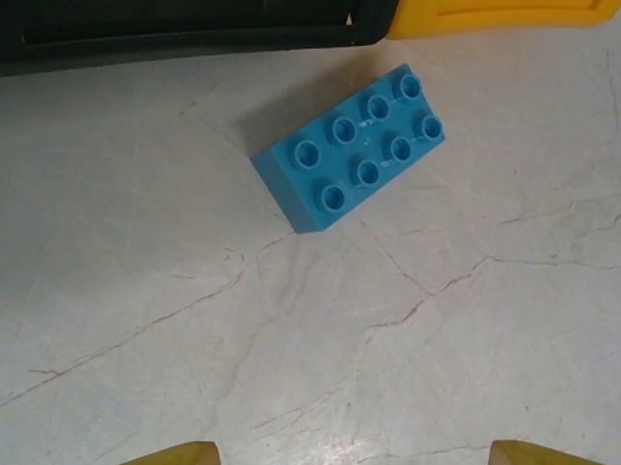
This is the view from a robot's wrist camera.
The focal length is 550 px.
Would you say the spot at (373, 78) lies more than 8.5 centimetres from where the camera is? Return a boolean. -> True
The spot at (466, 226) is how far from the loose brick located at (354, 151)? (Unit: cm) Just the number. -> 7.1
How far back from the lens is the loose brick located at (354, 151)? (Unit: cm) Just the number. -> 18.6
Camera distance of the spot at (350, 393)? (Unit: cm) Just the number. -> 20.1
